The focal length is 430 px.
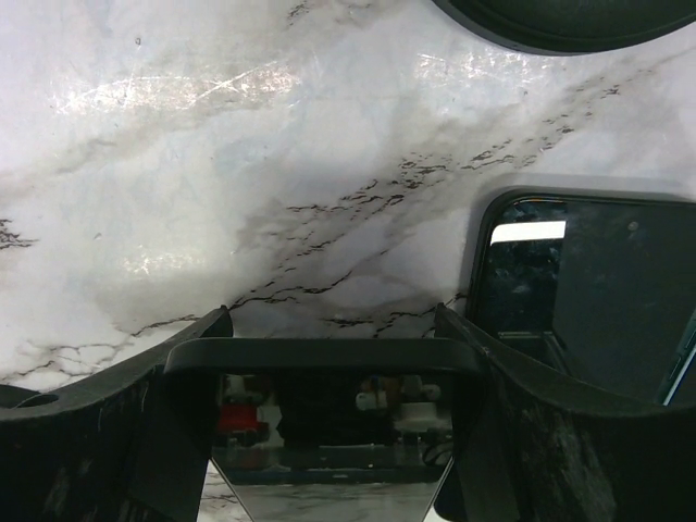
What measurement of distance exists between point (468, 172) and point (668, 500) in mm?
102

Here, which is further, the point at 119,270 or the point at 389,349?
the point at 119,270

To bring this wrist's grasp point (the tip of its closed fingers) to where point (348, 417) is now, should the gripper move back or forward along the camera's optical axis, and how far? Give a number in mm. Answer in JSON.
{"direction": "back", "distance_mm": 52}

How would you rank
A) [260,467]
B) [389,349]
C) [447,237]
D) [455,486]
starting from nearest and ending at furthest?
[389,349] → [260,467] → [447,237] → [455,486]

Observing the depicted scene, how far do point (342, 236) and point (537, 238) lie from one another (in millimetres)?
61

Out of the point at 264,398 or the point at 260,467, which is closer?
the point at 264,398

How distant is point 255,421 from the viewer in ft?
0.326

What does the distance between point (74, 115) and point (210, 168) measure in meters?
0.043

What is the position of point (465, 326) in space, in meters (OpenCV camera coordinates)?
(0.032, 0.018, 0.120)

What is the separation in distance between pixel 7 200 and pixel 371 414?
0.449 ft

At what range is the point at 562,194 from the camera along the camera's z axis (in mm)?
126

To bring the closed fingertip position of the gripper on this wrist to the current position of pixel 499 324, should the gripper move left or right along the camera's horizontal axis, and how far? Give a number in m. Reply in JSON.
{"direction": "right", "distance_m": 0.056}

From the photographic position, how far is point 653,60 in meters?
0.117

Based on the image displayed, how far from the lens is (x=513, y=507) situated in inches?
3.08

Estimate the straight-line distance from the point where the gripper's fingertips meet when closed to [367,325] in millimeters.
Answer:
13

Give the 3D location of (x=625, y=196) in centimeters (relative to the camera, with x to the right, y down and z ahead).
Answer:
(8.6, -2.1, 13.3)

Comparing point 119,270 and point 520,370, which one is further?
point 119,270

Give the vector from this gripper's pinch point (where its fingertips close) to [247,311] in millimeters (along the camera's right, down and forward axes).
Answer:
(-31, -2, 4)

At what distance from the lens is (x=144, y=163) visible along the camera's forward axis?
13.3 cm

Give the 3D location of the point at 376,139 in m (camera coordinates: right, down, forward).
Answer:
(0.008, -0.037, 0.128)

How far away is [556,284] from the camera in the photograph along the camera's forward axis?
135 mm

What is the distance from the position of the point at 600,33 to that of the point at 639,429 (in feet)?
0.333

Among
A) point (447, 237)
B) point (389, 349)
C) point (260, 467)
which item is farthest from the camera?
point (447, 237)

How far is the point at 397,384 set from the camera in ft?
0.288

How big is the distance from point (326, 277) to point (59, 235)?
92mm

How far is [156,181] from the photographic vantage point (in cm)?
13.5

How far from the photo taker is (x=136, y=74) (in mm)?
123
